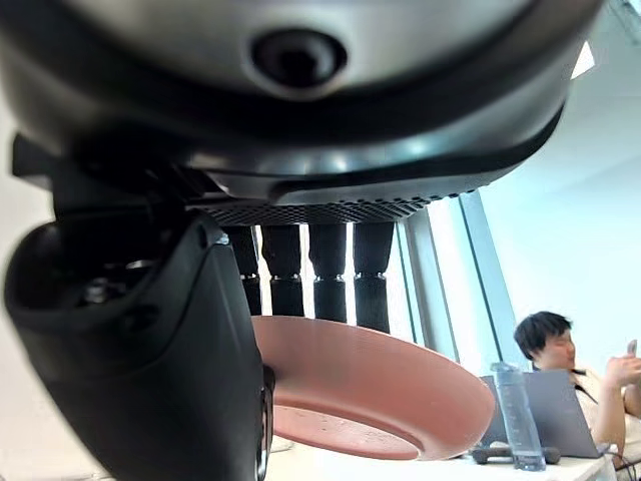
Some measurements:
**Question:** Tell me the distance from the viewpoint to the surface at <414, 75>. Round it.
**Answer:** 5 centimetres

**Question:** Who's closer to the camera, the surface at <213, 358> or the surface at <102, 32>?
**Answer:** the surface at <102, 32>

**Question:** If I'm looking through this camera, how far away is the surface at <382, 421>? Round it.
**Answer:** 11 centimetres

**Question:** how much behind the surface at <430, 95> is the surface at <324, 228>
Round it.
**Answer:** 7 centimetres

**Question:** How far off is the surface at <265, 277> from whoever took this picture? Round it.
**Answer:** 14 centimetres

